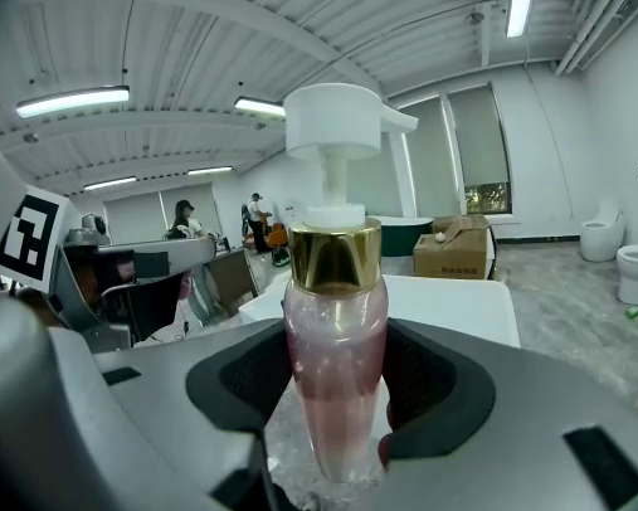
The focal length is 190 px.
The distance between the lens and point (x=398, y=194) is 298 centimeters.
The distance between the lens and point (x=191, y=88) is 149 centimeters.
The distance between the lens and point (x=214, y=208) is 557 centimeters.
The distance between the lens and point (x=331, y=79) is 194 centimeters.
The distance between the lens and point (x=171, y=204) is 475 centimeters.
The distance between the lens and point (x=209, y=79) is 145 centimeters.
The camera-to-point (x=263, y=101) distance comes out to 182 centimeters.
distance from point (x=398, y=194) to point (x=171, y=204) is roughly 597 centimeters
